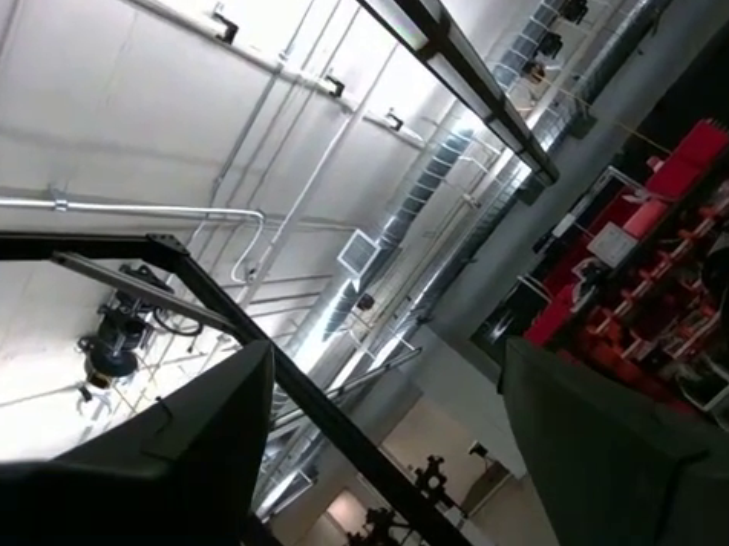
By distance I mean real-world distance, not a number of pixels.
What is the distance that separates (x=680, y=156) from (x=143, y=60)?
222.0 cm

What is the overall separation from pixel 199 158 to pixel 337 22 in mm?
1089

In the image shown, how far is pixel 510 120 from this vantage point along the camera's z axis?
10.907 ft

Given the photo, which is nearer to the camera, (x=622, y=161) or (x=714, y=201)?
(x=714, y=201)

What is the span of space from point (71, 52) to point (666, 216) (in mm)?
2375

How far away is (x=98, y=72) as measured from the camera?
6.376ft

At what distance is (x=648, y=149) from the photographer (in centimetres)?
448.2

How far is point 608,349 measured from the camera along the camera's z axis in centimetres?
227.8

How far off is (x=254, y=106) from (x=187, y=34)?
2.004 ft

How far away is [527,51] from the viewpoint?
4.074 metres

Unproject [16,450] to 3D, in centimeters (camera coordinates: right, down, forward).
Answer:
(-210.0, 107.0, 284.0)

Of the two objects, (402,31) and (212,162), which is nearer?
(402,31)

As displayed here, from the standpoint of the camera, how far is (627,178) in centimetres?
432.0

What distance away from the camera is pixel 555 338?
2522 millimetres

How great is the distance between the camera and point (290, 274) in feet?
13.349

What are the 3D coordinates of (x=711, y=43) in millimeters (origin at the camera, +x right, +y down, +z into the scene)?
(2916, -1939, 4325)

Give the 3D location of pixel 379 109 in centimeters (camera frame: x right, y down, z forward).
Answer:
(9.5, -115.3, 350.3)

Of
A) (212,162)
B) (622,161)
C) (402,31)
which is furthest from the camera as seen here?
(622,161)

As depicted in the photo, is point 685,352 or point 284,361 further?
point 685,352

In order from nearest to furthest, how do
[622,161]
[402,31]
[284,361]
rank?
[284,361]
[402,31]
[622,161]

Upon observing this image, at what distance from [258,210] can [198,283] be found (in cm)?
252.6

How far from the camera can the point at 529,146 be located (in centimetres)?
393.4

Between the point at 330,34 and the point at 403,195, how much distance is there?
1746mm
